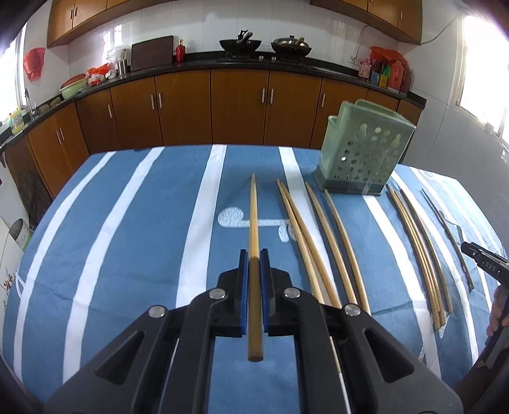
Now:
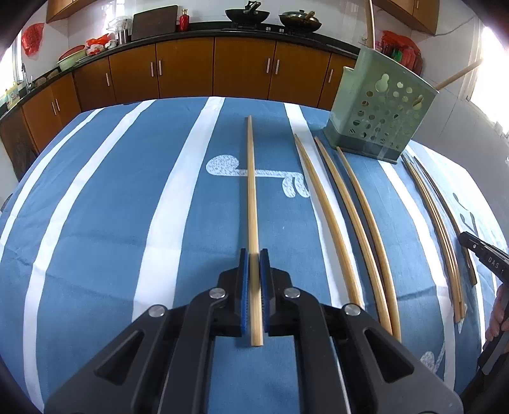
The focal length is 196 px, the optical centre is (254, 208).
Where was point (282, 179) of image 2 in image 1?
[278, 227]
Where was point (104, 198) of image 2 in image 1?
[135, 246]
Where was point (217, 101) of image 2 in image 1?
[219, 150]
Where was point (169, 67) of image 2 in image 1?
[168, 101]
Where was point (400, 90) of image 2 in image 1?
[378, 135]
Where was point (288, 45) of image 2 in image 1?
[280, 74]
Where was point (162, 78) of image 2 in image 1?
[162, 111]
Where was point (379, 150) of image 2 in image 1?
[363, 186]
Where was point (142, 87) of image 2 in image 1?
[143, 120]
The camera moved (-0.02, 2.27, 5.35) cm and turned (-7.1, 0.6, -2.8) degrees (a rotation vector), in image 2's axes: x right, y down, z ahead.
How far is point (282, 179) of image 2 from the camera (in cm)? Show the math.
In image 1: (278, 227)
Lens distortion: small
Corrected for the turn = (278, 227) rotated by (7.1, -0.6, 2.8) degrees = (275, 204)
Shift in y = 204 − 179 = 25 px
Pixels from centre = 204 − 208 = -4 px
Depth = (focal length × move down − pixels from centre × move ahead) / shift = (196 × 2.27 − (-4) × 5.35) / 25 = (444.92 − (-21.4)) / 25 = 466.32 / 25 = 18.7 cm
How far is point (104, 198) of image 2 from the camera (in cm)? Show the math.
In image 1: (135, 246)
Lens distortion: too large to triangulate
Depth by eye ≈ 14.9 cm
